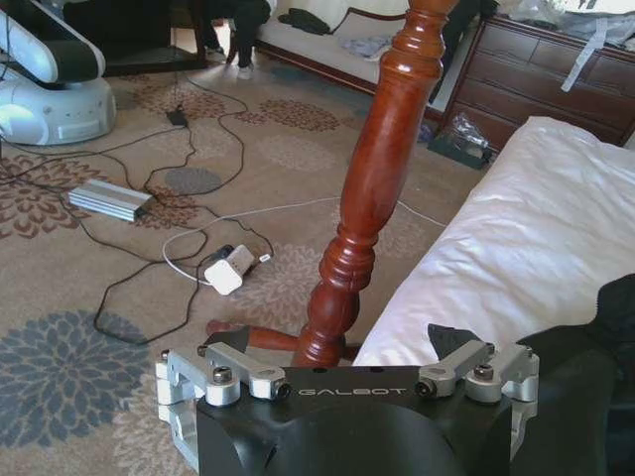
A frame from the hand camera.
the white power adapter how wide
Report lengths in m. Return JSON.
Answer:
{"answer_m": 0.10}
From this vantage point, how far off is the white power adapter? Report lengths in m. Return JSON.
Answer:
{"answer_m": 1.21}
